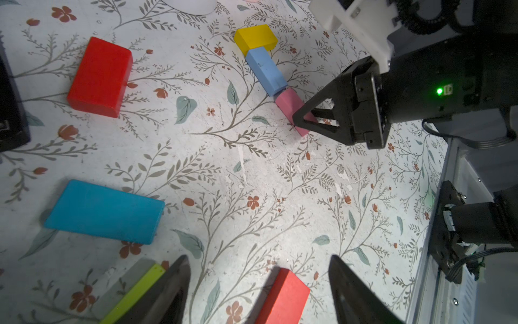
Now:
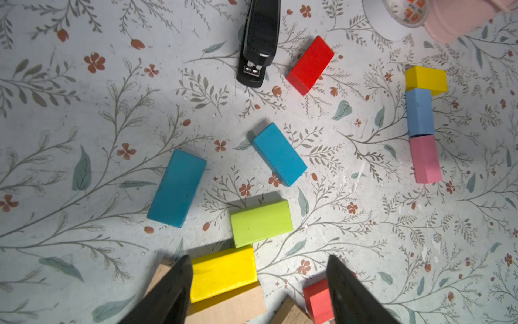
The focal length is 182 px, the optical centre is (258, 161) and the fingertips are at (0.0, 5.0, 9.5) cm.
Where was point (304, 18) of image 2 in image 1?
[65, 23]
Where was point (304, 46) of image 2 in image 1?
[82, 58]
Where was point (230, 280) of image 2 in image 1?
out of view
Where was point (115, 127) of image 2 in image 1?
out of view
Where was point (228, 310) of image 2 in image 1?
out of view
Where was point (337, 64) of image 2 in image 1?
[149, 61]
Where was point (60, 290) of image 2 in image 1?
out of view
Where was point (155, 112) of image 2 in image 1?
out of view
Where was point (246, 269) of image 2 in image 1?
out of view
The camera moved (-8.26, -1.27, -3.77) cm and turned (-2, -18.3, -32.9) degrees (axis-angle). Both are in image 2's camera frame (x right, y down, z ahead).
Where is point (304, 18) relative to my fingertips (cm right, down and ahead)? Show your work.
Match in image 1: (65, 23)
Lens distortion: small
Corrected for the turn = (65, 23) rotated by (2, 18.3, 32.9) degrees = (237, -19)
Shift in x = 237 - 304 = -67 px
Pixels from centre = 237 - 258 = -21 px
Depth = (focal length * move right - pixels from centre * move ahead) / shift = (182 * (-8.26) - (-21) * (-3.77)) / (-67) = (-1503.32 - 79.17) / (-67) = -1582.49 / (-67) = 23.6 cm
Right of the camera ~ 6.0 cm
Down from the camera ~ -17.5 cm
Offset = (right, down, depth) - fingertips = (6.0, -17.5, 23.6) - (0.0, 5.0, 9.5) = (6.0, -22.5, 14.1) cm
If I closed now, would that point be between the fingertips? no
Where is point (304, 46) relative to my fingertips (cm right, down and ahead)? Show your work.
Match in image 1: (82, 58)
Lens distortion: small
Corrected for the turn = (82, 58) rotated by (2, 18.3, 32.9) degrees = (233, 13)
Shift in x = 233 - 304 = -71 px
Pixels from centre = 233 - 258 = -25 px
Depth = (focal length * move right - pixels from centre * move ahead) / shift = (182 * (-8.26) - (-25) * (-3.77)) / (-71) = (-1503.32 - 94.25) / (-71) = -1597.57 / (-71) = 22.5 cm
Right of the camera ~ 5.7 cm
Down from the camera ~ -13.4 cm
Offset = (right, down, depth) - fingertips = (5.7, -13.4, 22.5) - (0.0, 5.0, 9.5) = (5.7, -18.4, 13.0) cm
If I closed now, would that point be between the fingertips? no
